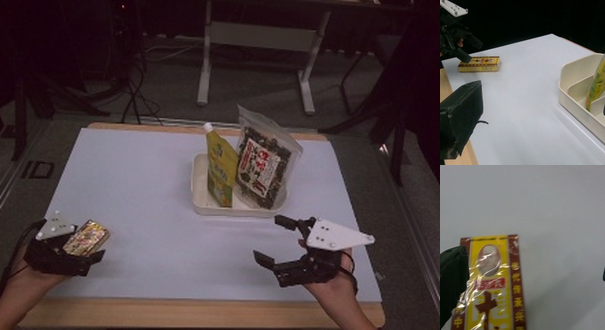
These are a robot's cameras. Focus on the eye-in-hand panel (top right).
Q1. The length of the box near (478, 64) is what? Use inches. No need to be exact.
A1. around 5 in

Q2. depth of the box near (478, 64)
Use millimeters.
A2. around 460 mm

